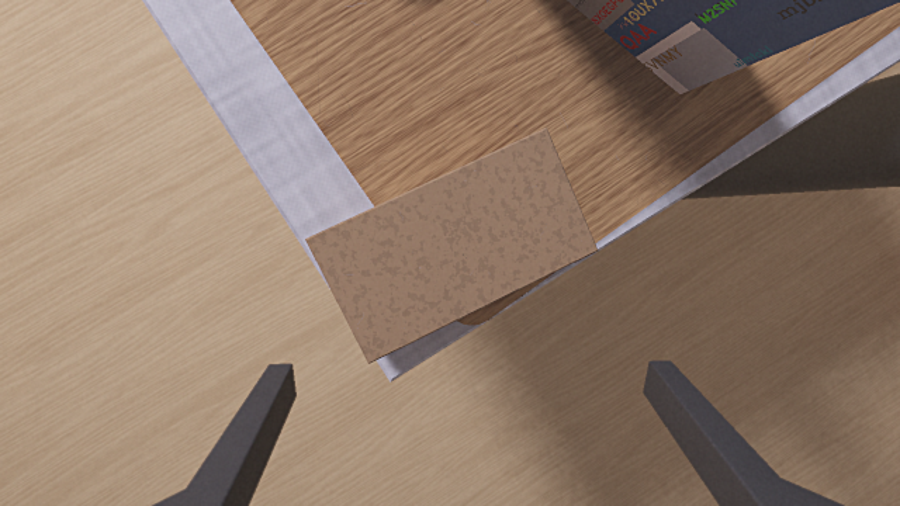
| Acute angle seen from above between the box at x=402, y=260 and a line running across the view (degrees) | 25° |
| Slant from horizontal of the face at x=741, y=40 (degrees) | 90° |
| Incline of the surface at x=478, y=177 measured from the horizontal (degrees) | 0° |
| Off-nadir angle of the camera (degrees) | 9° |
